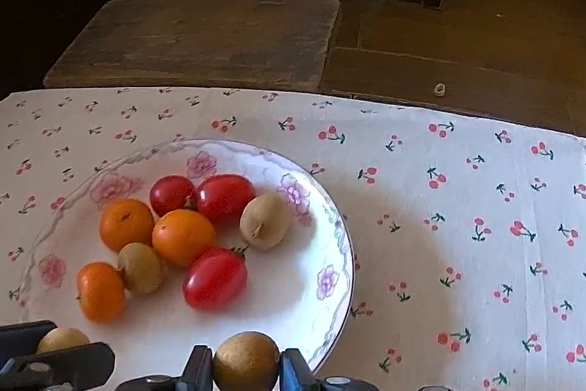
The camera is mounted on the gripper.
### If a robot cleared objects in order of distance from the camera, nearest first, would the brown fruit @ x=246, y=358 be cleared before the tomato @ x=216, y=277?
yes

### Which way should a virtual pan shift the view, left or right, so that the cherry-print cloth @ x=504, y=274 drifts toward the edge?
left

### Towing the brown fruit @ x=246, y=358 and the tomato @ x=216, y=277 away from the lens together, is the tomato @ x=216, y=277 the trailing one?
no

